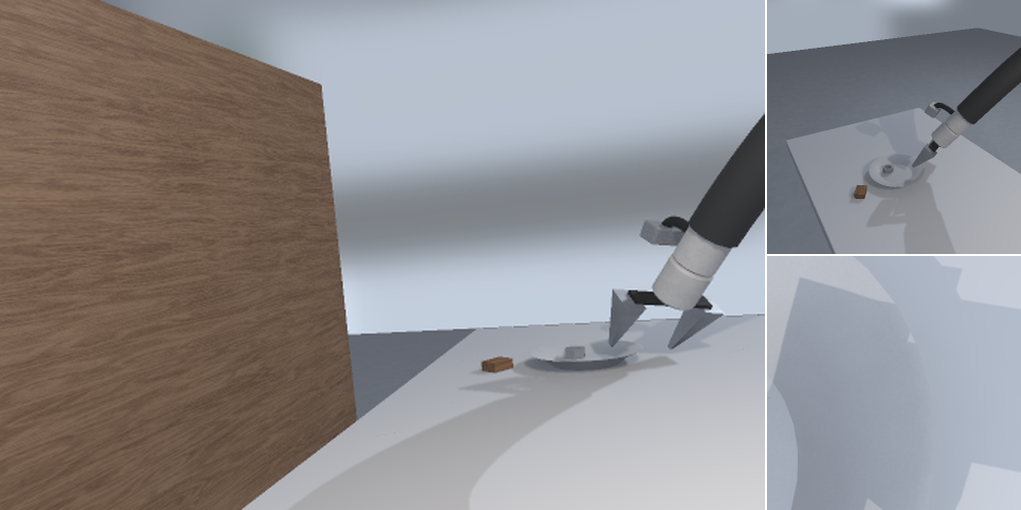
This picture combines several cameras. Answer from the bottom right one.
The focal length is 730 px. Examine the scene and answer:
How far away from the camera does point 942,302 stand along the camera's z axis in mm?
191

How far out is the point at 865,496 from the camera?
15.2 cm

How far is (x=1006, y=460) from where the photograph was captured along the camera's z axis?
166 mm

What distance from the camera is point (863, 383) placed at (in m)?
0.166

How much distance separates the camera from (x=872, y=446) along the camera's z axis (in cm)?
15.8
